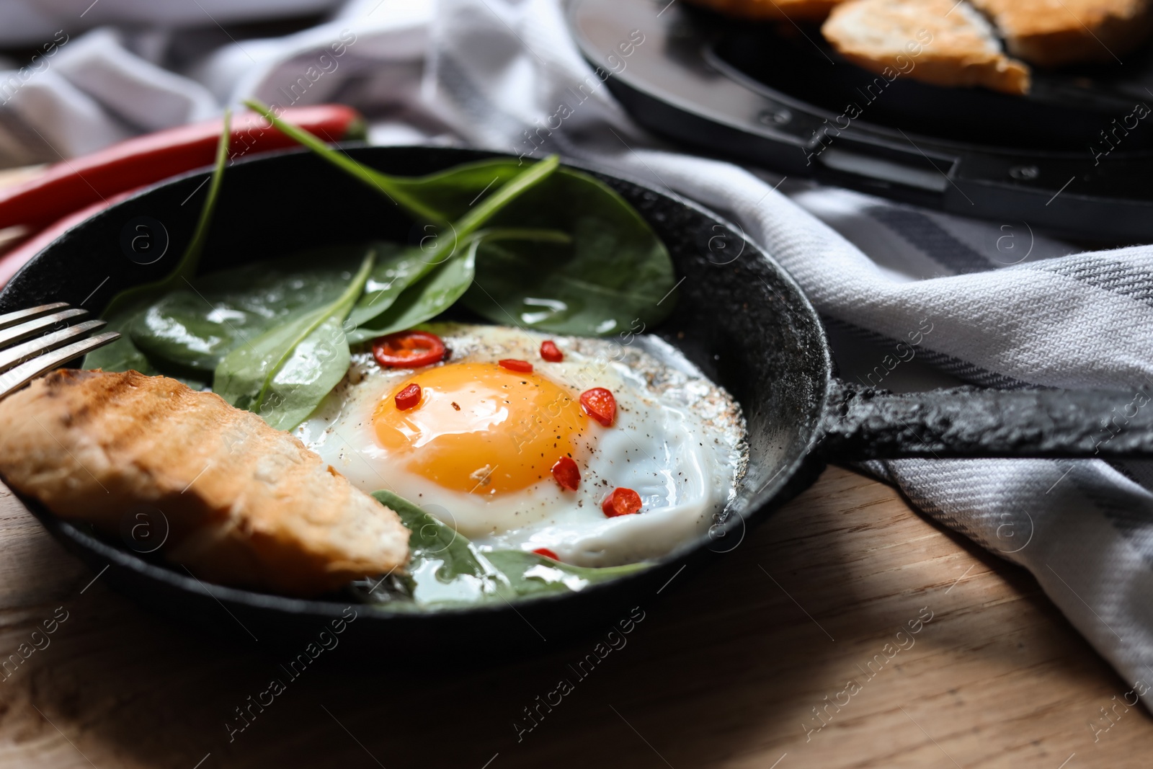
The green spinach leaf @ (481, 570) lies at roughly 224 mm from the camera.
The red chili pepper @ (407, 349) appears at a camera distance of 283 mm.
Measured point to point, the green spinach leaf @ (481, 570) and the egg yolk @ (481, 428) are 36 mm apart.
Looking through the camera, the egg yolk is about 251 mm away.
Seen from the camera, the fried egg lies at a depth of 252 mm.
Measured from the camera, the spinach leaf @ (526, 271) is 303 mm away.
